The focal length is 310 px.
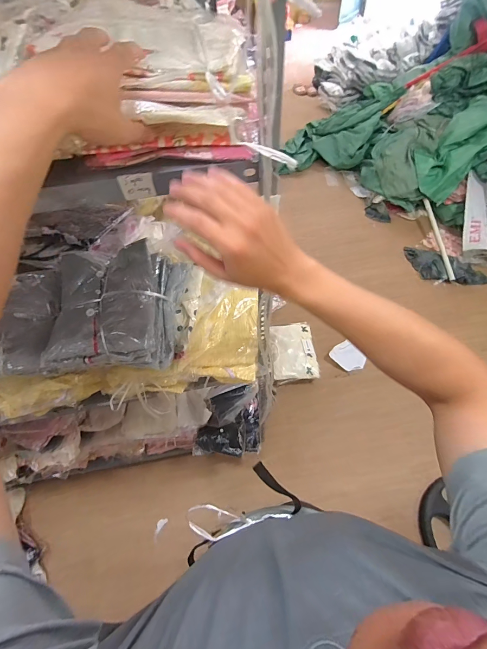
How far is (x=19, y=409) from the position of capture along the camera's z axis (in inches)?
30.62

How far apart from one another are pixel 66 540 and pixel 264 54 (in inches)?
74.90

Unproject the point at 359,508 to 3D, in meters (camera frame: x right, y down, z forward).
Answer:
(0.611, 0.967, 1.631)

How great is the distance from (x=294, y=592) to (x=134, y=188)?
0.433 meters

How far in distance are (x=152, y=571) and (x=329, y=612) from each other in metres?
1.608

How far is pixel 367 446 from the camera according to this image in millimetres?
1685

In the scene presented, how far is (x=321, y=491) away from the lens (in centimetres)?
169.8

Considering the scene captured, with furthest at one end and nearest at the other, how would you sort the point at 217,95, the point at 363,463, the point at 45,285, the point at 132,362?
the point at 363,463 → the point at 45,285 → the point at 132,362 → the point at 217,95

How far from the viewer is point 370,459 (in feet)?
5.465

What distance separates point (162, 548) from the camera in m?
1.470

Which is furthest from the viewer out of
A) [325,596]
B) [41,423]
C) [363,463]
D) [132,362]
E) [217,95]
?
[363,463]

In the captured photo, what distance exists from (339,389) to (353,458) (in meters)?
0.378

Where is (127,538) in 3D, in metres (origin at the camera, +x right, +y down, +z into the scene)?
(-0.551, 1.015, 1.470)

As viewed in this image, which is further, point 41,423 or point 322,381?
point 322,381

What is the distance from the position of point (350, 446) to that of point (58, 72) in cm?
186.2

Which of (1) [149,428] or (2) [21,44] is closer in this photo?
(2) [21,44]

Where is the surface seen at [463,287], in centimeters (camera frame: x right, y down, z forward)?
(158.9, -26.5, 224.5)

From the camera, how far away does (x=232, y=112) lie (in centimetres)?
35.8

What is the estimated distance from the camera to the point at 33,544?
144.9 cm

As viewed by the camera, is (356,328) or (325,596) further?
(356,328)

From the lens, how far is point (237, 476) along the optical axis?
1573 mm

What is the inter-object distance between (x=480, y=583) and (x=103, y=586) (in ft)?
5.697

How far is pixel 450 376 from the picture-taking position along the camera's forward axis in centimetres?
32.2
